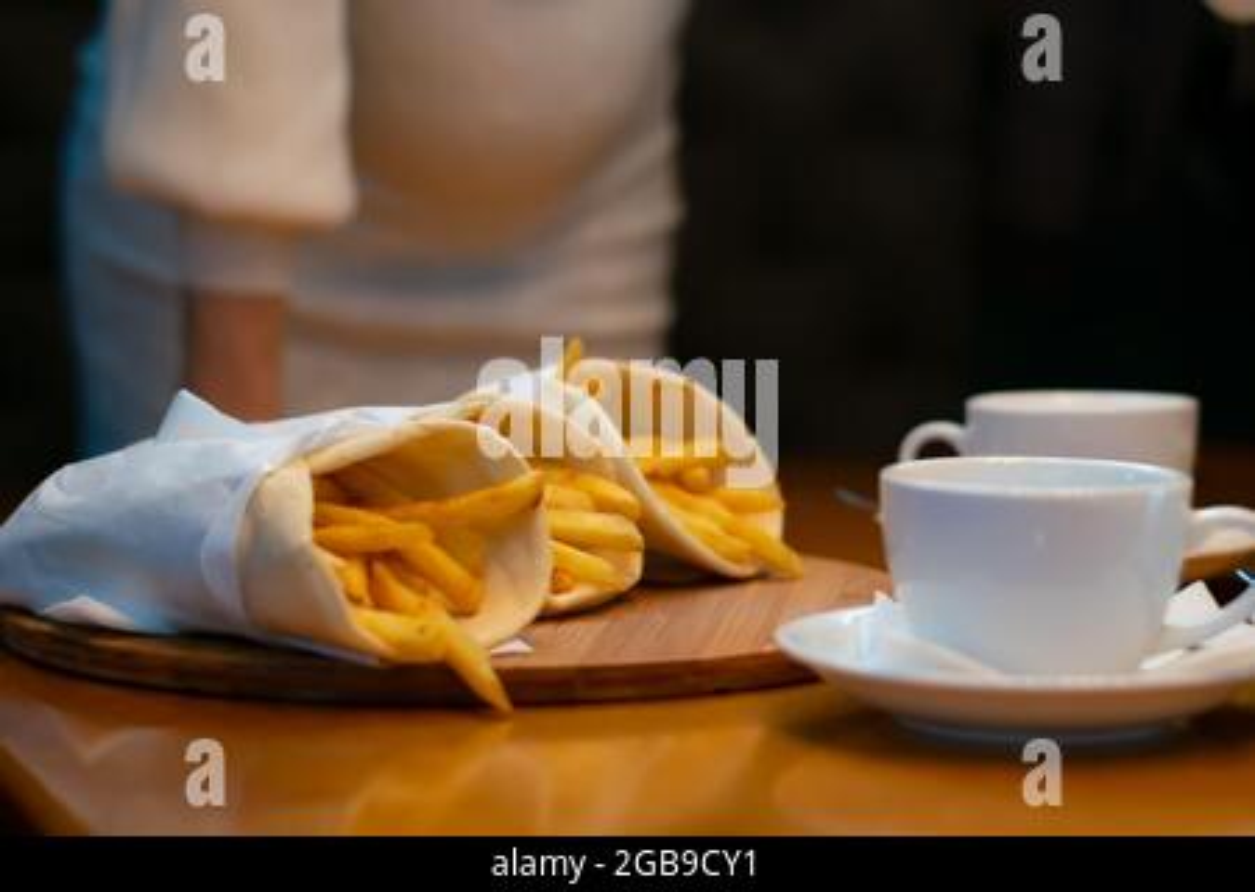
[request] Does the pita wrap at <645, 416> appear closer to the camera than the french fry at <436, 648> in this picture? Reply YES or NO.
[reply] NO.
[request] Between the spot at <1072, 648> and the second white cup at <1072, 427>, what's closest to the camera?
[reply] The spot at <1072, 648>.
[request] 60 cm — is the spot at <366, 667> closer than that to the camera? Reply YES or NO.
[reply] NO.
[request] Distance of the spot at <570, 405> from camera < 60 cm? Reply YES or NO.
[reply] NO.
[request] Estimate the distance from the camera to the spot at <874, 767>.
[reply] ~98.7 cm.
